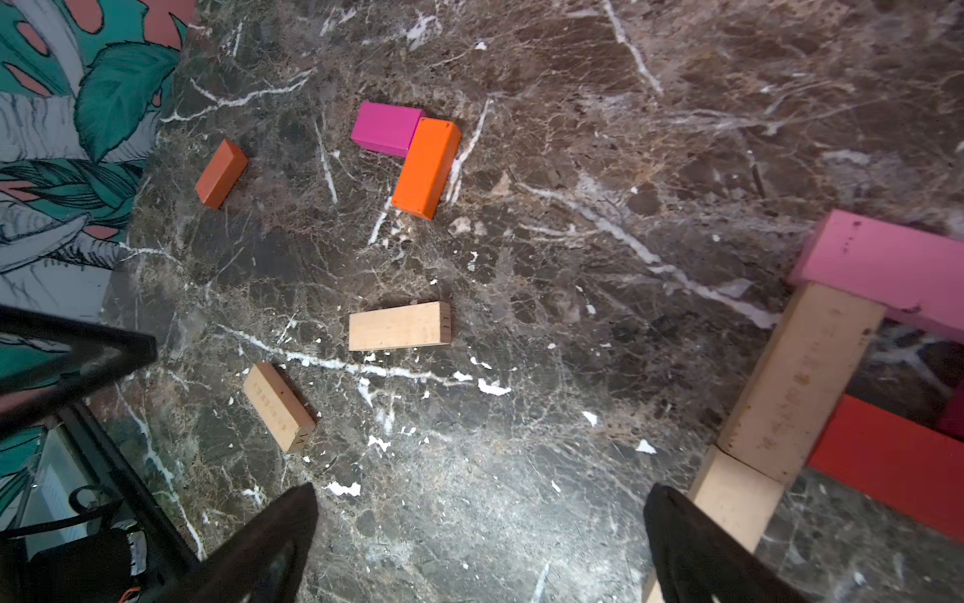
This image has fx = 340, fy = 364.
**Would you say the darker orange block at (437, 136) is wider than 80 mm?**
No

**Please tell me the depth of the darker orange block at (437, 136) as seen from the camera. Answer in mm.**
About 228 mm

**Find the depth of the plain tan block at (416, 325). Answer in mm.**
About 218 mm

